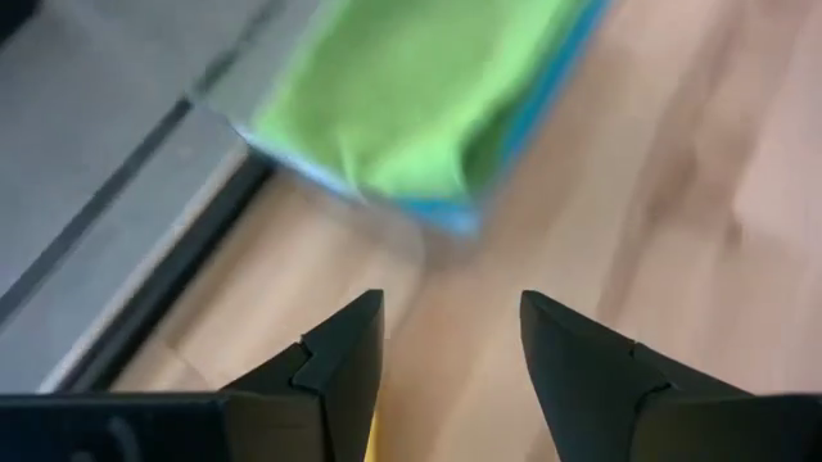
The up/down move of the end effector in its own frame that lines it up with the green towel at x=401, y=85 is 5.5 centimetres up.
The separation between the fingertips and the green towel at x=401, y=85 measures 18.6 centimetres.
